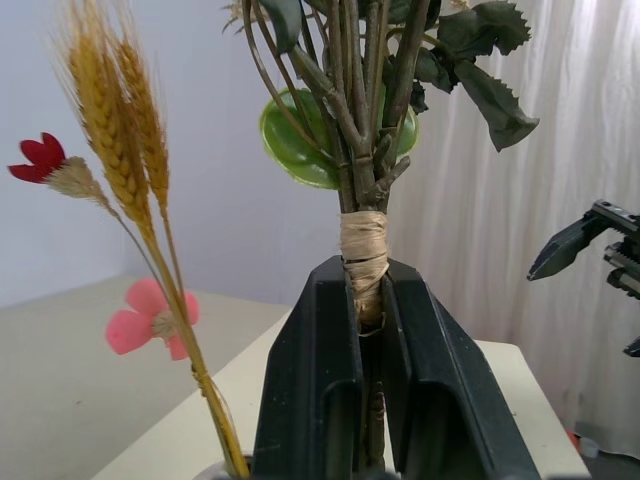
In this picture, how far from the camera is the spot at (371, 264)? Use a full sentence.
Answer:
The distance from the camera to the spot at (371, 264) comes out to 88 millimetres.
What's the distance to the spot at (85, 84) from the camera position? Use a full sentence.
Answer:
The range from the camera to the spot at (85, 84) is 158 millimetres.
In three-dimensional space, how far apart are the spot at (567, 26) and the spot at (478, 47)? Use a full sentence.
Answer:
The direct distance between the spot at (567, 26) and the spot at (478, 47) works out to 1237 millimetres.
